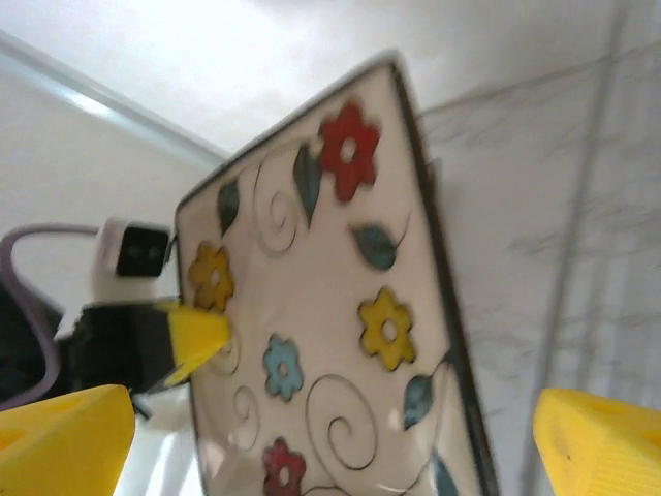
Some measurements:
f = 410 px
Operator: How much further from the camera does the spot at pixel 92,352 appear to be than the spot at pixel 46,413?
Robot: 17.9 cm
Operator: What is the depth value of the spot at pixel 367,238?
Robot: 17.5 cm
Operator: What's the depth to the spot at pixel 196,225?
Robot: 28.5 cm
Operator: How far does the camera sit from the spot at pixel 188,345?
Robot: 25.2 cm
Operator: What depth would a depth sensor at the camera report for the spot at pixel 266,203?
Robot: 22.7 cm
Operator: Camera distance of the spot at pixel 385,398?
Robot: 17.0 cm
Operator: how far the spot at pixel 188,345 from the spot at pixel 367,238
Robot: 14.5 cm
